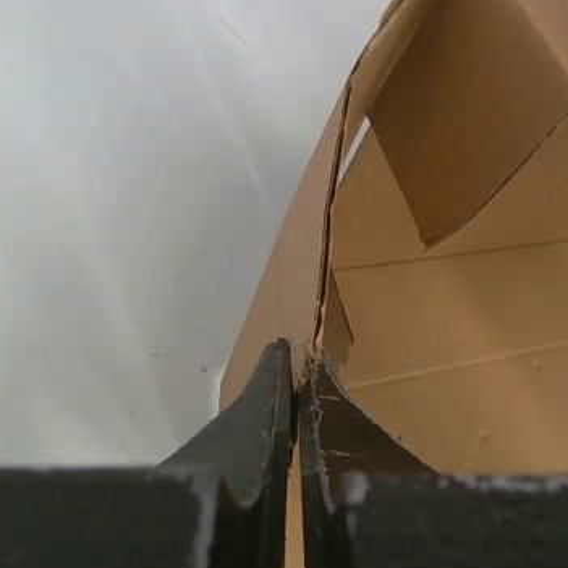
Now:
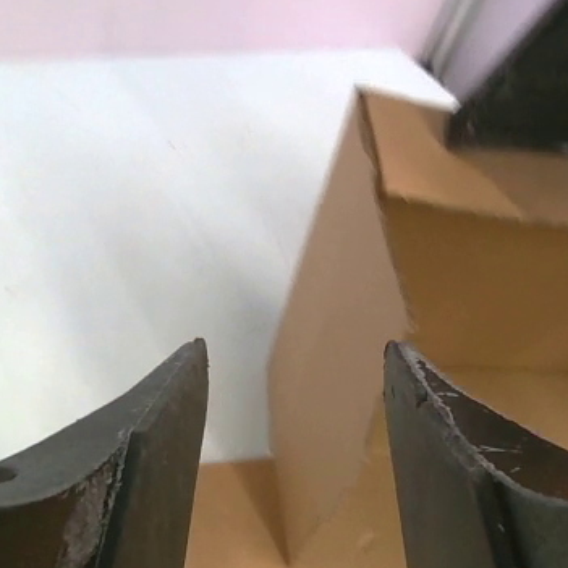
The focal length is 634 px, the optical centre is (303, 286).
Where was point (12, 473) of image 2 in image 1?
on the gripper
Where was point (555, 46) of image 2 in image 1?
moved
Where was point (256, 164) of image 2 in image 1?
hidden
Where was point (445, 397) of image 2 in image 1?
on the gripper
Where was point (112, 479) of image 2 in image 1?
on the gripper
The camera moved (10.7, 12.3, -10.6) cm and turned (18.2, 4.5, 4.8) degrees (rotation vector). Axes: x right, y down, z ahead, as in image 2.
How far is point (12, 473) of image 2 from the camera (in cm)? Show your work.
Same point in image 1: it moves with the camera, so can't triangulate
Depth by eye ≈ 7.8 cm
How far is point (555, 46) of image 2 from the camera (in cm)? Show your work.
Same point in image 1: it moved, so can't triangulate
Depth by eye ≈ 20.2 cm
